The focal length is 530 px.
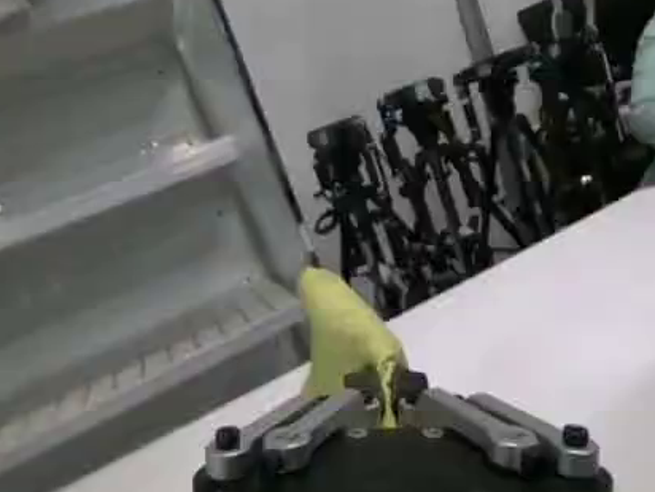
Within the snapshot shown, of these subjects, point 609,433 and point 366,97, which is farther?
point 366,97

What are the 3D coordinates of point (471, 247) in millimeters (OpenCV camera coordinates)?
(400, 5, 1436)

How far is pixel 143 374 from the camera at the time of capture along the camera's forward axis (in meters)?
1.047

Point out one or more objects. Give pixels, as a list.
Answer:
- green fabric [347, 336]

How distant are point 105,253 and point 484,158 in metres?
1.100

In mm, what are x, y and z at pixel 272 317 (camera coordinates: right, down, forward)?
(-112, 149, 1095)

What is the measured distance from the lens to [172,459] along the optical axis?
54.9 cm

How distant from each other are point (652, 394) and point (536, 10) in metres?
1.865

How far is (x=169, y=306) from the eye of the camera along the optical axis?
138.2 cm

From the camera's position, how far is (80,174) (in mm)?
1318

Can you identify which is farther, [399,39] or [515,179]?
[399,39]

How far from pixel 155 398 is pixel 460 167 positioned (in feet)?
3.363

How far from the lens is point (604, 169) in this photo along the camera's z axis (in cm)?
142.1

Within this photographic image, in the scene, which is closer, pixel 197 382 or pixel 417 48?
pixel 197 382

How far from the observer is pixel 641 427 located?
33.4cm

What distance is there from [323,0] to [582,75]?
32.23 inches

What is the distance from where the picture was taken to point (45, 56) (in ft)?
3.672

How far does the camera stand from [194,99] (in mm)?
1353
